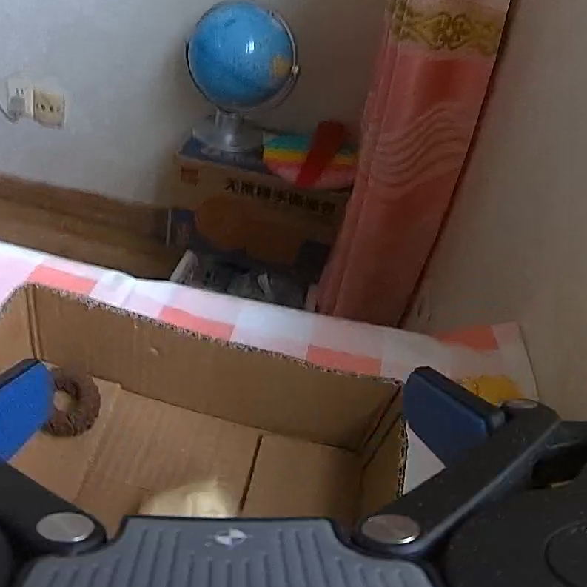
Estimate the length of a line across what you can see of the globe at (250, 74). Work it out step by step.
Actual size ≈ 19.1 cm
Endpoints: (193, 81), (298, 69)
Size in the image = √((298 − 193)² + (81 − 69)²) = 106 px
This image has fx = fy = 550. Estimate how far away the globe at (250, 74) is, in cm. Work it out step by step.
Depth = focal length × actual size ÷ size in the image = 550 × 19.1 ÷ 106 = 99.1 cm
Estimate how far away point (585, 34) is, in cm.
39.9
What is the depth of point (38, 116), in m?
1.302
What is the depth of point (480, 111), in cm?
68.7
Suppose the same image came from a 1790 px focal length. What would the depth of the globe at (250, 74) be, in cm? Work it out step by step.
Depth = focal length × actual size ÷ size in the image = 1790 × 19.1 ÷ 106 = 322.5 cm
